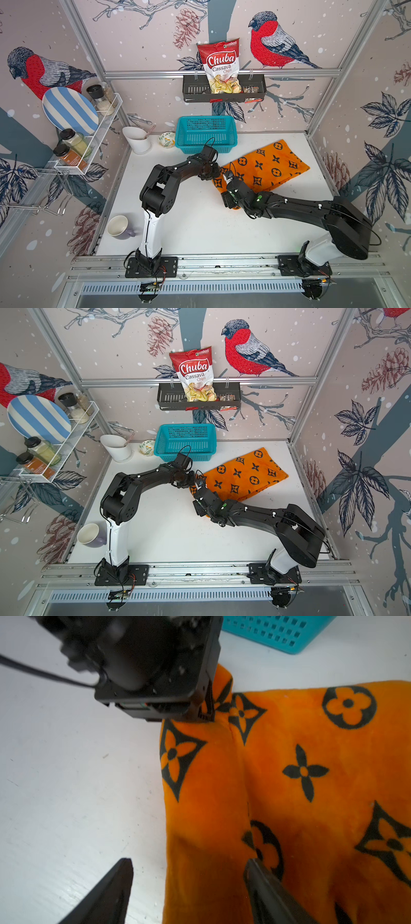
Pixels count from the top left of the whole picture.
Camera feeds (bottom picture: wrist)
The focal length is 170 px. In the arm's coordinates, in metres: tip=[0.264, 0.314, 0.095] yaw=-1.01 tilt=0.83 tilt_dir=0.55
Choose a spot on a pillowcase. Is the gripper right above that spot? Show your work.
Pillowcase: at (314, 775)
Going straight down, the gripper lands at: (187, 862)
Offset right in the image ≈ 0.139 m
Offset up in the image ≈ 0.075 m
Image right, in the arm's axes = (cos(yaw), sin(yaw)) = (cos(-1.01), sin(-1.01)) = (0.532, -0.847)
Image up, in the arm's axes = (-sin(yaw), cos(yaw)) = (0.847, 0.532)
Move = offset right × image right + offset up × image up = 0.139 × (0.532, -0.847) + 0.075 × (0.847, 0.532) = (0.137, -0.078) m
Goal = tip + move = (0.264, 0.314) + (0.137, -0.078) = (0.401, 0.236) m
Distance to move = √(0.137² + (-0.078)²) = 0.158 m
Lined up (within 0.02 m)? 0.158 ≥ 0.02, so no
